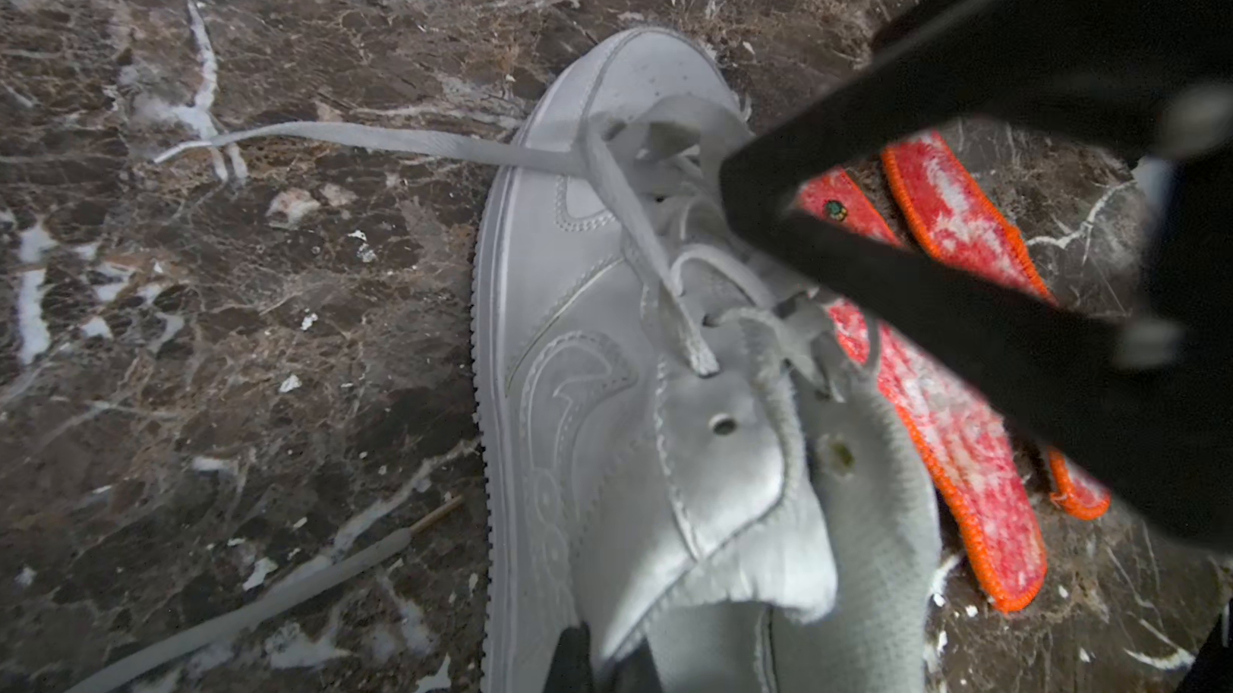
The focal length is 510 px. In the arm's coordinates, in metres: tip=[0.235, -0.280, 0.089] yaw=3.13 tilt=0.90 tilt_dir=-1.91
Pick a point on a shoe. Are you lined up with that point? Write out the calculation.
Shoe: pixel (712, 500)
Where the gripper would land if lowered straight down: (500, 617)
Offset right in the image: about 0.008 m
Offset up in the image: about 0.022 m
Image right, in the arm's axes = (cos(yaw), sin(yaw)) = (cos(3.13), sin(3.13)) = (-1.000, 0.012)
Image up, in the arm's axes = (-sin(yaw), cos(yaw)) = (-0.012, -1.000)
Move = offset right * image right + offset up * image up = 0.008 * (-1.000, 0.012) + 0.022 * (-0.012, -1.000) = (-0.008, -0.022) m
Target = tip + move = (0.235, -0.280) + (-0.008, -0.022) = (0.227, -0.302) m
Distance to move = sqrt((-0.008)^2 + (-0.022)^2) = 0.023 m
Lined up (within 0.02 m)? 0.023 >= 0.02, so no
